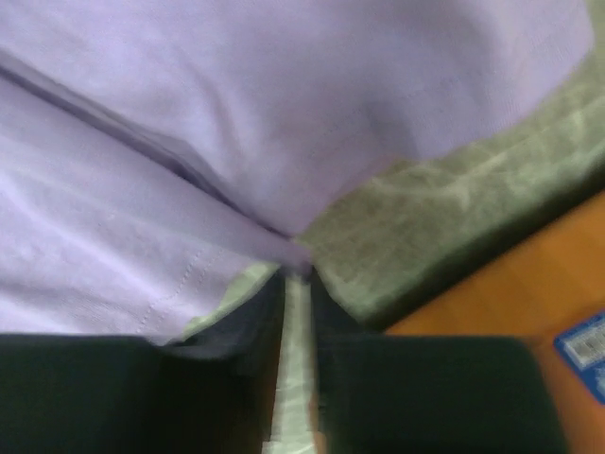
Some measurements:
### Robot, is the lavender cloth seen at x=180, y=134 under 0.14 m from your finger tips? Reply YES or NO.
YES.

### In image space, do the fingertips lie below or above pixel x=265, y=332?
Above.

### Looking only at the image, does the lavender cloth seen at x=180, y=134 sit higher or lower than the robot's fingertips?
Higher.

